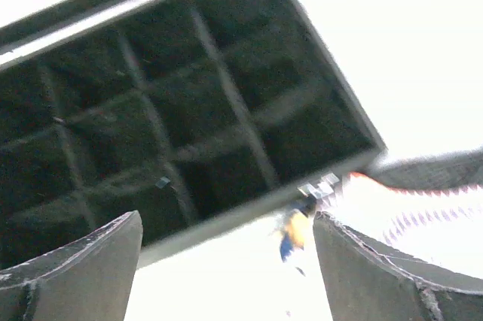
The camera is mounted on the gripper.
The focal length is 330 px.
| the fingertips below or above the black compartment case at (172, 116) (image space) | below |
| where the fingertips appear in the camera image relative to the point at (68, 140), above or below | below |
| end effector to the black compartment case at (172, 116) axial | 17 cm |
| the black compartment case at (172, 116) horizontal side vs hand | left |
